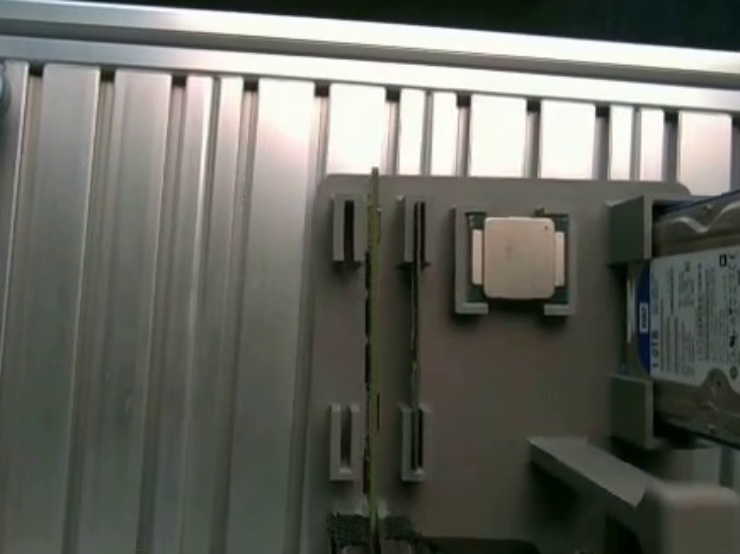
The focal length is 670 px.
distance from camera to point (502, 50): 381 millimeters
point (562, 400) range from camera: 363 millimeters
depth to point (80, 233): 356 millimeters
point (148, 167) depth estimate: 363 millimeters
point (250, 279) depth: 362 millimeters
